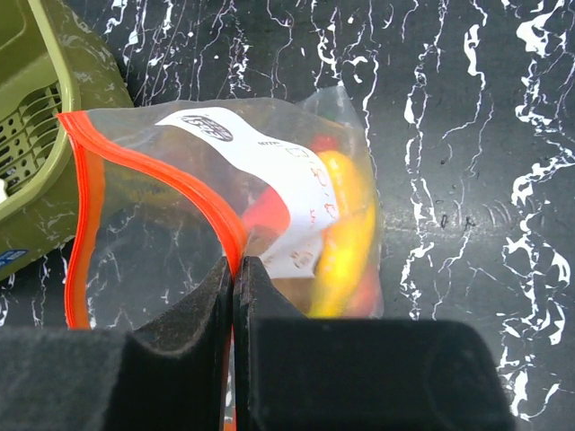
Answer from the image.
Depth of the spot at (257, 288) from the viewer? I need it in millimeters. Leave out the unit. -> 110
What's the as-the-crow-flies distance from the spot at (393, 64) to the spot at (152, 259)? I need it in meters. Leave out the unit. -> 0.321
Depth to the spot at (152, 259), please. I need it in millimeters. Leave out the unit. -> 401
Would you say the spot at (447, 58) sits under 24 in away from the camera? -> Yes
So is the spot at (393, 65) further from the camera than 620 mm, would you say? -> No
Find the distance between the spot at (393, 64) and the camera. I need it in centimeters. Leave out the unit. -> 40.7
